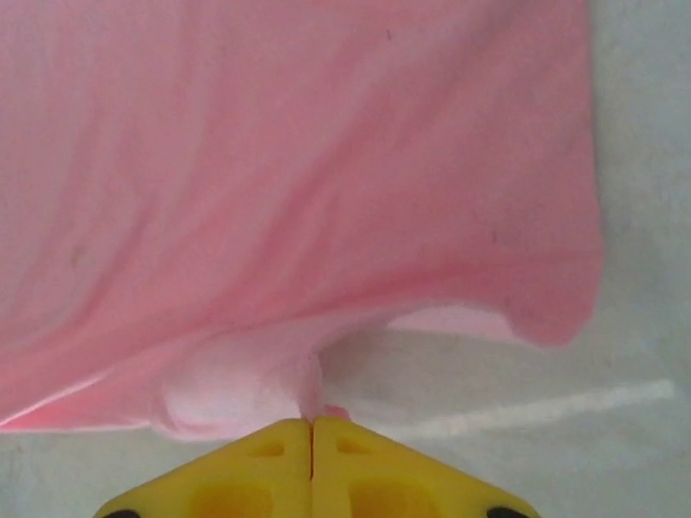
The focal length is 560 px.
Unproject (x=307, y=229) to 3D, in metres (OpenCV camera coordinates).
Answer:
(-0.017, -0.013, 0.249)

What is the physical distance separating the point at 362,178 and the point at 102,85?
0.474 ft

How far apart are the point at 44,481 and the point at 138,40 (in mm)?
286

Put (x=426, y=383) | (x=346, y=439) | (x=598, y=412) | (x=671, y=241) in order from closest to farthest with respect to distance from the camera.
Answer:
(x=346, y=439)
(x=671, y=241)
(x=598, y=412)
(x=426, y=383)

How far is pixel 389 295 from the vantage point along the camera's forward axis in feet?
0.789

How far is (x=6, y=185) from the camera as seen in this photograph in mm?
307

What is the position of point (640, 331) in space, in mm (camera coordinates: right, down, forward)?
(107, 26, 213)

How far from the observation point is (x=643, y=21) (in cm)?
19.0

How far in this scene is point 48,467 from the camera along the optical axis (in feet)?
1.145

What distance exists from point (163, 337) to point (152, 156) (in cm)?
9.4

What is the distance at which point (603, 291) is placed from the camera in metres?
0.214

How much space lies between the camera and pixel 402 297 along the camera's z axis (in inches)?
9.39

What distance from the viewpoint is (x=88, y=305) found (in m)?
0.304

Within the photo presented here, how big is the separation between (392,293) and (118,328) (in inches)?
6.22

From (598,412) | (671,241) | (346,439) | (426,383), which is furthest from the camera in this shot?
(426,383)

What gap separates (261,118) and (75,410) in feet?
0.681

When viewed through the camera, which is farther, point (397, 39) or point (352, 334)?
point (352, 334)

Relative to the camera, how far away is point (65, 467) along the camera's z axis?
343 mm

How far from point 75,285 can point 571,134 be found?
0.856 ft

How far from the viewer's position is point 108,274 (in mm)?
294

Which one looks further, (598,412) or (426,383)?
(426,383)

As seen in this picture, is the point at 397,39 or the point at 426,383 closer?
the point at 397,39

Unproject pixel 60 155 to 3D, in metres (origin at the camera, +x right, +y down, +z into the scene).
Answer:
(-0.155, -0.056, 0.288)
